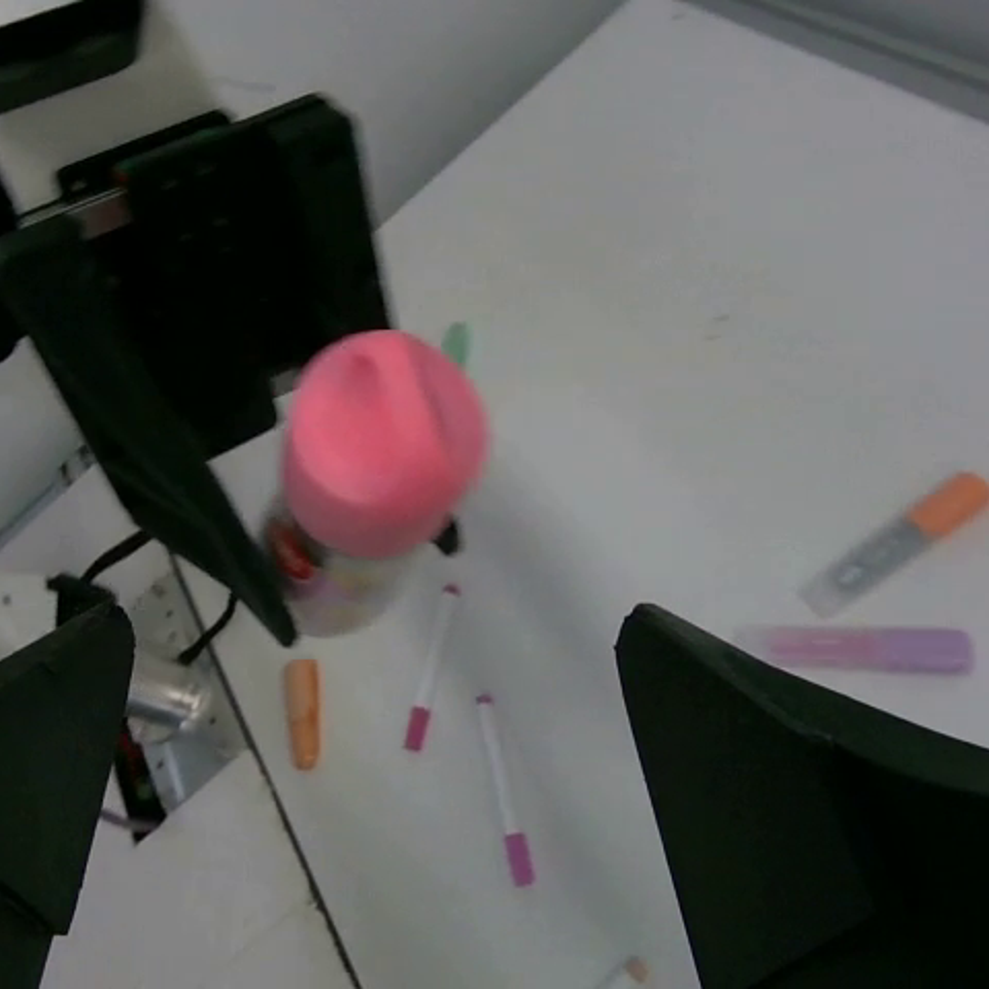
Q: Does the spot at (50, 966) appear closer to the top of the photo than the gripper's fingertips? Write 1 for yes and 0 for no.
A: 0
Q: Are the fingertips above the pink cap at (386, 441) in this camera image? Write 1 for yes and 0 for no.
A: 0
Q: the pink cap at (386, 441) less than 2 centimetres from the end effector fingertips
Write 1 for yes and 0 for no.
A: 0
